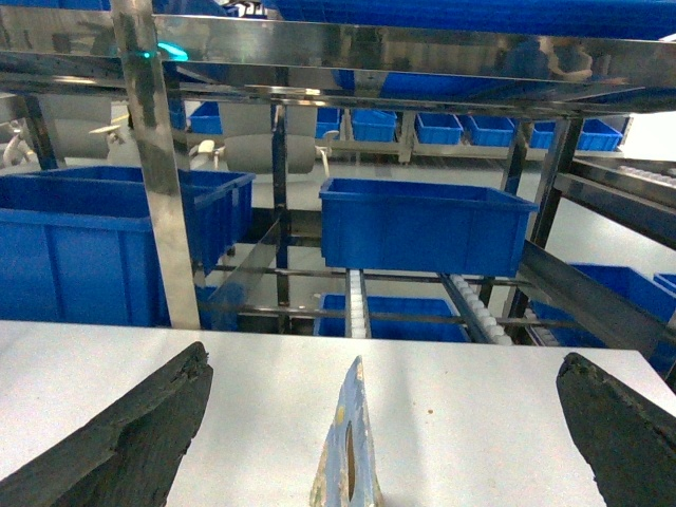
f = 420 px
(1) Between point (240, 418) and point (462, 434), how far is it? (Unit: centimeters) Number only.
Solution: 21.7
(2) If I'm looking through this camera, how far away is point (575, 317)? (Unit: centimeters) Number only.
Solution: 80.4
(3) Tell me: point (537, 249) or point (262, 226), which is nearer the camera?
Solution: point (537, 249)
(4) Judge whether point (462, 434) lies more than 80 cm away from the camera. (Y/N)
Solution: N
